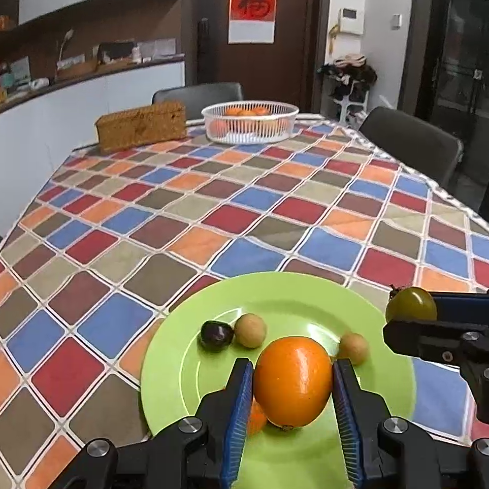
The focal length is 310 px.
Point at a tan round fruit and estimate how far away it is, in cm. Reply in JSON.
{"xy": [249, 328], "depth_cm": 25.7}
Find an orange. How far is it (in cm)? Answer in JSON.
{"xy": [294, 367], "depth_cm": 11.2}
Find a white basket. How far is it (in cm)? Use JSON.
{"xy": [260, 129], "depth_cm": 72.0}
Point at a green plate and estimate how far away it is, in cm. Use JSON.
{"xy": [296, 468], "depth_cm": 18.5}
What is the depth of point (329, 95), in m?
1.937
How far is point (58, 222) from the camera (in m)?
0.426
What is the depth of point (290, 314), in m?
0.296
